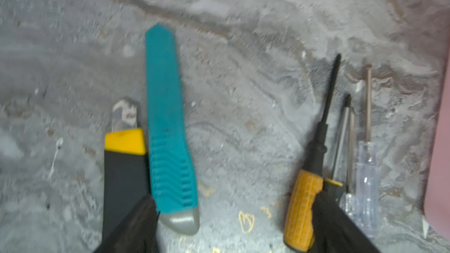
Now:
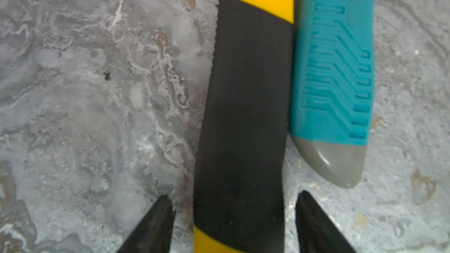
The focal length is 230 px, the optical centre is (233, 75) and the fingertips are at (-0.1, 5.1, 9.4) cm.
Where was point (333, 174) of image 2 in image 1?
[181, 230]
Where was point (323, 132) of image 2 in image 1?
[168, 208]
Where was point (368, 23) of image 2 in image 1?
[181, 145]
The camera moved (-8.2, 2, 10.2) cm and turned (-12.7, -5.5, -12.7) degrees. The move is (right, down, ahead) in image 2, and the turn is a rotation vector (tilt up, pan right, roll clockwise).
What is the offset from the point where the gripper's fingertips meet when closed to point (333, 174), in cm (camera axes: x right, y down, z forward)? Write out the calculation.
Same point in image 1: (181, 230)
Lens distortion: small
With the camera's turn undone = (181, 230) rotated by (12.7, 5.5, 12.7) degrees = (185, 152)
Disparity in x = 185 - 333 = -148 px
Pixels from centre = 185 - 233 = -48 px
Depth = (focal length * move right - pixels from centre * move ahead) / disparity = (230 * (-8.2) - (-48) * 10.2) / (-148) = (-1886 - (-489.6)) / (-148) = -1396.4 / (-148) = 9.4 cm
Right of the camera: about 4.1 cm
Down from the camera: about 3.8 cm
From the fingertips = (right, down, depth) - fingertips = (4.1, 3.8, 9.4) - (-0.1, 5.1, 9.4) = (4.2, -1.3, 0.0) cm
Between the fingers? maybe
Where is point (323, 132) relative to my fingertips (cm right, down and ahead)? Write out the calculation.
Same point in image 1: (168, 208)
Lens distortion: small
With the camera's turn undone = (168, 208) rotated by (12.7, 5.5, 12.7) degrees = (177, 132)
Disparity in x = 177 - 323 = -146 px
Pixels from centre = 177 - 233 = -56 px
Depth = (focal length * move right - pixels from centre * move ahead) / disparity = (230 * (-8.2) - (-56) * 10.2) / (-146) = (-1886 - (-571.2)) / (-146) = -1314.8 / (-146) = 9.0 cm
Right of the camera = (x - centre x) * depth / focal length = (323 - 233) * 9.0 / 230 = 3.5 cm
Down from the camera = (y - centre y) * depth / focal length = (132 - 75) * 9.0 / 230 = 2.2 cm
From the fingertips = (right, down, depth) - fingertips = (3.5, 2.2, 9.0) - (-0.1, 5.1, 9.4) = (3.6, -2.9, -0.4) cm
Between the fingers? no
